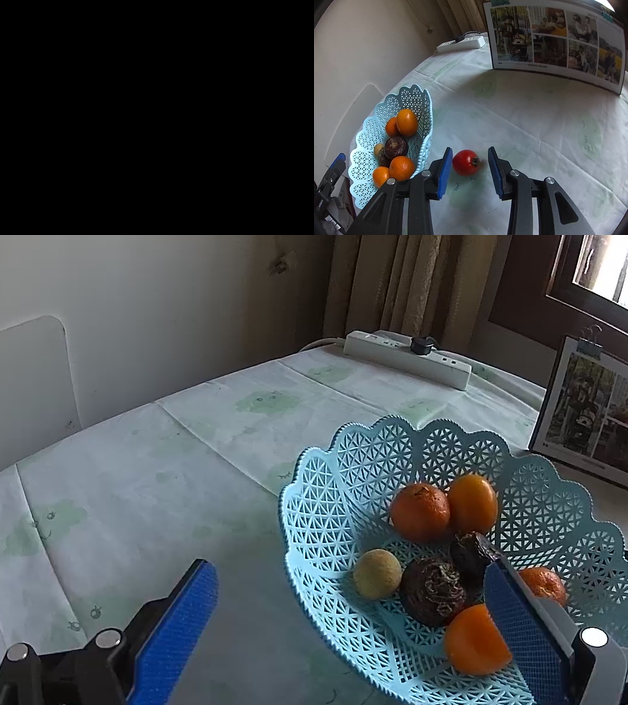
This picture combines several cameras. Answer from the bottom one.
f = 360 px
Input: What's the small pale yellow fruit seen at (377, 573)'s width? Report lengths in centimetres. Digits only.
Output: 2.8
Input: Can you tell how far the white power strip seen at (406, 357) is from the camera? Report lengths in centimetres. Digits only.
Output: 49.1
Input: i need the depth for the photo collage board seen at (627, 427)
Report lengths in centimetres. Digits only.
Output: 34.2
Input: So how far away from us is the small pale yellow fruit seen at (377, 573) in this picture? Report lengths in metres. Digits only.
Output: 0.183
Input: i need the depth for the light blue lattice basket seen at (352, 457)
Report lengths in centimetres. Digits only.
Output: 23.1
